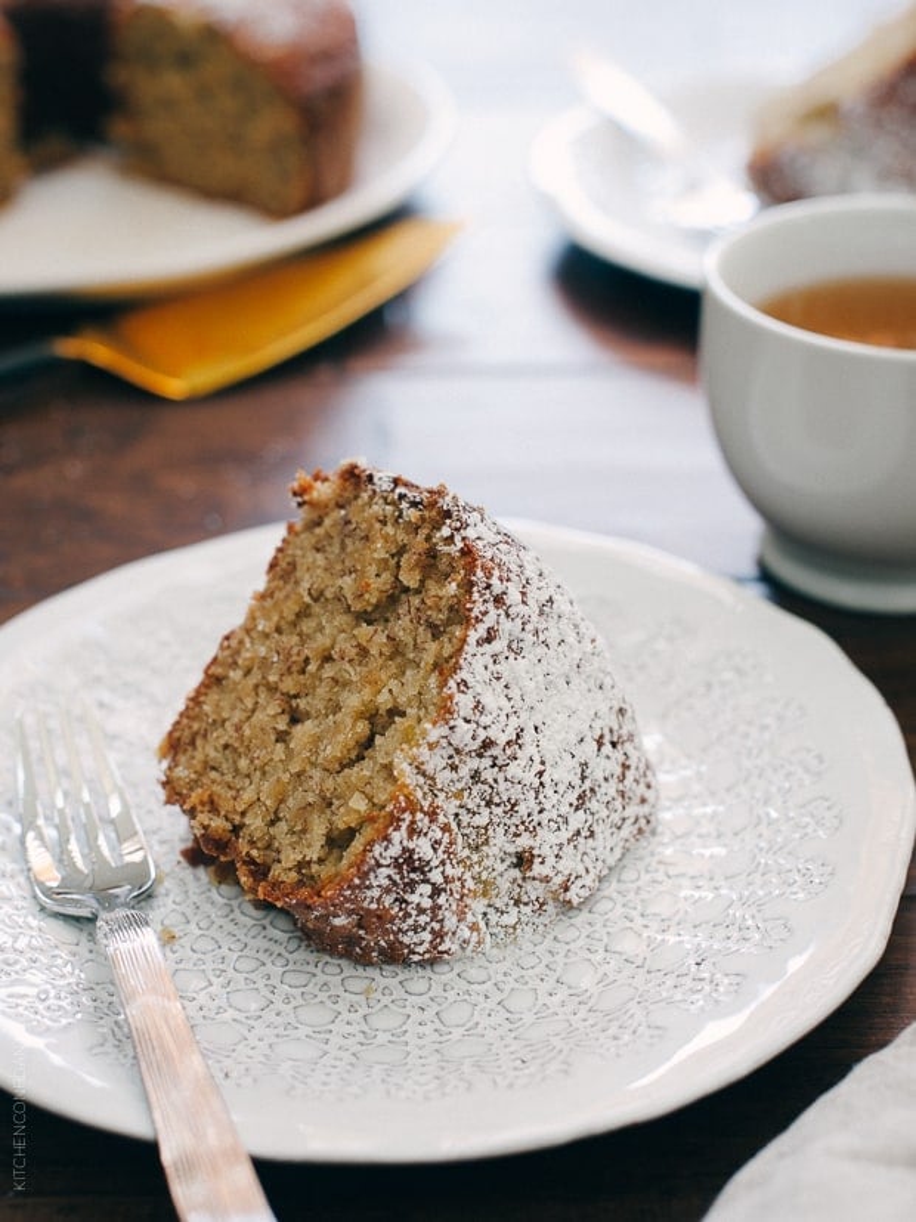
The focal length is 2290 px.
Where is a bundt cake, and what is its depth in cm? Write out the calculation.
Position in the image: (409, 730)
Endpoints: (294, 486), (503, 939)
Size in the image = √((503 - 294)² + (939 - 486)²) = 499 px
Physical size ≈ 9.9 cm
Depth = focal length · physical size / size in the image = 2290 · 9.9 / 499 = 45.4 cm
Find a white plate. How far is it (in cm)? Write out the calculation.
Position in the image: (634, 182)
Endpoints: (563, 223), (773, 87)
Size in the image = √((773 - 563)² + (223 - 87)²) = 250 px
Physical size ≈ 8.8 cm
Depth = focal length · physical size / size in the image = 2290 · 8.8 / 250 = 80.6 cm
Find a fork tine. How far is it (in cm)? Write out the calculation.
Position in the image: (59, 811)
Endpoints: (37, 714), (76, 878)
Size in the image = √((76 - 37)² + (878 - 714)²) = 169 px
Physical size ≈ 3.4 cm
Depth = focal length · physical size / size in the image = 2290 · 3.4 / 169 = 46.1 cm
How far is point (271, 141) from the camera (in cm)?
80.8
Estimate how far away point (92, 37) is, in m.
0.872
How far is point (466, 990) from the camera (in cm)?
44.3
